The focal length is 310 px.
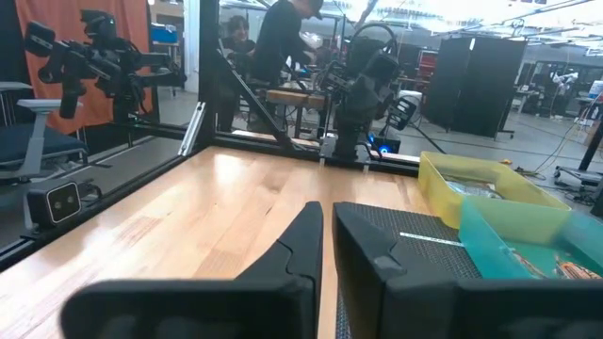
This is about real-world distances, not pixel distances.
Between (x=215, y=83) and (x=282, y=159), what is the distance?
0.256 metres

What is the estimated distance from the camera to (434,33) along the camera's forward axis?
4.507m

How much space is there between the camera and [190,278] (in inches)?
13.32

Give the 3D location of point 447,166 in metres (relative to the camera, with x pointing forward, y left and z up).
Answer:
(0.731, -0.353, 0.007)

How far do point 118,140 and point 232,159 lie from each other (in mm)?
3031

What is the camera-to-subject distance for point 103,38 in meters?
0.701

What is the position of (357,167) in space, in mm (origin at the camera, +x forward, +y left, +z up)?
(752, -139, 5)

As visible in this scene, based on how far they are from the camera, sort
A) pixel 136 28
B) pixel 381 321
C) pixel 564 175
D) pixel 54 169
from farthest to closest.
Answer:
pixel 564 175 > pixel 136 28 > pixel 54 169 > pixel 381 321

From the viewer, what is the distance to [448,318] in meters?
0.041

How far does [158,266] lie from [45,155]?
72.25 inches

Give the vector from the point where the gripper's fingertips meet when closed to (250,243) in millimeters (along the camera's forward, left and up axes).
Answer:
(305, 81, -83)

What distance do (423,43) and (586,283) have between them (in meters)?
5.239

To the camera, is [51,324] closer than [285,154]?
Yes

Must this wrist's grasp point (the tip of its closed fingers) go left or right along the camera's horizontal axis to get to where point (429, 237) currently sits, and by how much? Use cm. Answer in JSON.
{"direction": "right", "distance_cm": 19.2}

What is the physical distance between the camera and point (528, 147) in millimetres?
4613

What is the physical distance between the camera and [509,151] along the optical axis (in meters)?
4.381

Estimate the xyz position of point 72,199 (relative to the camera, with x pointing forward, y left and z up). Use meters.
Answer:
(0.404, 0.308, -0.041)

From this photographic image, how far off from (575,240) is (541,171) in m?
4.472

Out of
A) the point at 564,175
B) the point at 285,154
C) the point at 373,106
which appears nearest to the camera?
the point at 373,106

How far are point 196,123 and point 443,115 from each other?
15.944ft

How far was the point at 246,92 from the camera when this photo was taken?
2.450ft

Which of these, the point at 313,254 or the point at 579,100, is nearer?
the point at 313,254

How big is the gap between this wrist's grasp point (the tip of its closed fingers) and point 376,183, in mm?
589

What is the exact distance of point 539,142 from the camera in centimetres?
468.8

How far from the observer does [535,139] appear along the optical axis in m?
4.726

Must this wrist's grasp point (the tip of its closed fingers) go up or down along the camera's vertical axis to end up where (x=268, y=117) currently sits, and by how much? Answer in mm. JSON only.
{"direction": "up", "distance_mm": 148}

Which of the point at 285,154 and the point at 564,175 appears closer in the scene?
the point at 285,154
